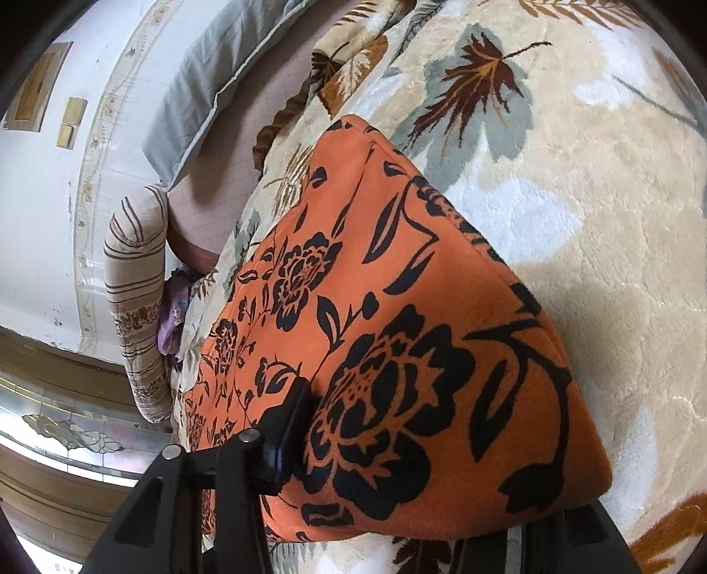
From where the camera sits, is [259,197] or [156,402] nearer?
[259,197]

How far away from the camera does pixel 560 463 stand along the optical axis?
0.041 metres

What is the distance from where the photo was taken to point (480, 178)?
0.109 metres

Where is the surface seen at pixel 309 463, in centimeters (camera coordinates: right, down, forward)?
(-1.8, 5.8, 9.0)

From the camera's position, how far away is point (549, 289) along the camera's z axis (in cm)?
7.8

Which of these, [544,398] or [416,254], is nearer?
[544,398]

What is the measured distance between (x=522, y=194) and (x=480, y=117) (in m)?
0.064

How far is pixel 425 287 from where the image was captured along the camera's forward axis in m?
0.090

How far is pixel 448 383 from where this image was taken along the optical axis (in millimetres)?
70

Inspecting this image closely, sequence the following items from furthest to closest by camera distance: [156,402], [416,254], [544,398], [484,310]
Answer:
[156,402] → [416,254] → [484,310] → [544,398]

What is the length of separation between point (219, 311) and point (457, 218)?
1.463ft

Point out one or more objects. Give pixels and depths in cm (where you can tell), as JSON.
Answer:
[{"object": "grey pillow", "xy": [212, 88]}, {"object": "beige striped bolster", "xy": [133, 282], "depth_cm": 40.7}]

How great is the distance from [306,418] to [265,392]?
6.9cm

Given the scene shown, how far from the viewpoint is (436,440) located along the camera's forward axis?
0.064 meters

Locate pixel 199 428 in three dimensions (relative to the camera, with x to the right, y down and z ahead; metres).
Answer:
(-0.222, 0.165, 0.306)

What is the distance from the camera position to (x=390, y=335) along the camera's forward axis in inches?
3.74

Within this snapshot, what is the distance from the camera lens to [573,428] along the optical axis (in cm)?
4.3

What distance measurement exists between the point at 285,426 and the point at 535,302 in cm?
9.2
